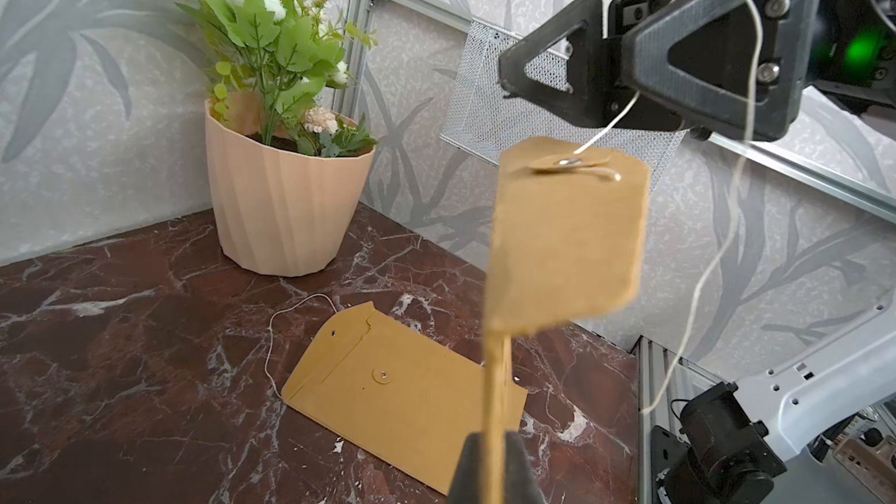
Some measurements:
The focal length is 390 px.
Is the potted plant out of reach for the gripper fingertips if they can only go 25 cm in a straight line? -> Yes.
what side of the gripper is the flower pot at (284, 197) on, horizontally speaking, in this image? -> Left.
